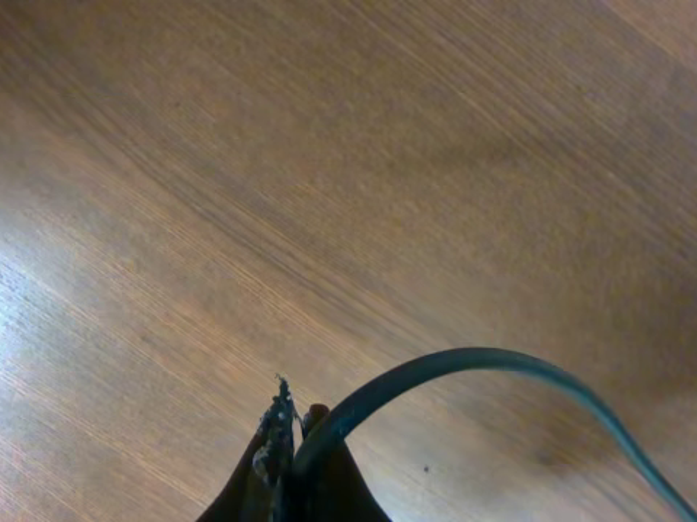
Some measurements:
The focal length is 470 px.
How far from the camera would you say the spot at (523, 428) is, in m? 0.346
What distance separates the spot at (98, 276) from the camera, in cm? 31.9
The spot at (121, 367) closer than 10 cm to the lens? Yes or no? no
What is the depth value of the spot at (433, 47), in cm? 31.5
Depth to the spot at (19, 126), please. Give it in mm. 305
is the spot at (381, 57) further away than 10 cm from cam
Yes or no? yes
